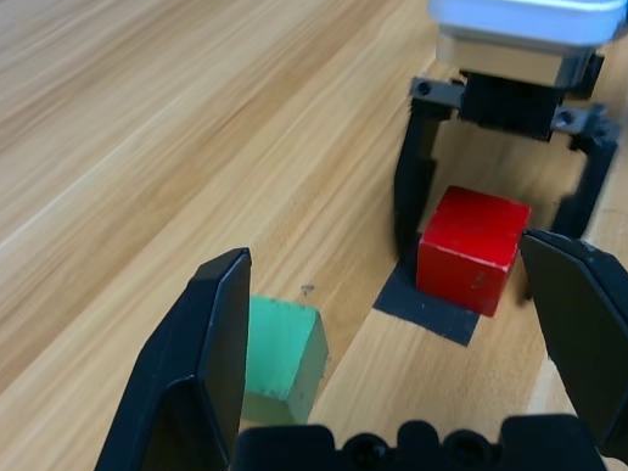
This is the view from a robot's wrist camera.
Seen from the camera, of point column 217, row 459 and the green block at column 282, row 355 the further one is the green block at column 282, row 355.
Of point column 88, row 292 and point column 599, row 132, the camera is farther from point column 88, row 292.
The distance between the lens and point column 38, row 332 is 25.6 cm.
Point column 298, row 310 appears at a camera distance of 20.0 cm.
Point column 35, row 284 sits 27.7 cm from the camera.
From the viewpoint of this photo, point column 226, row 32 is 43.3 cm away.
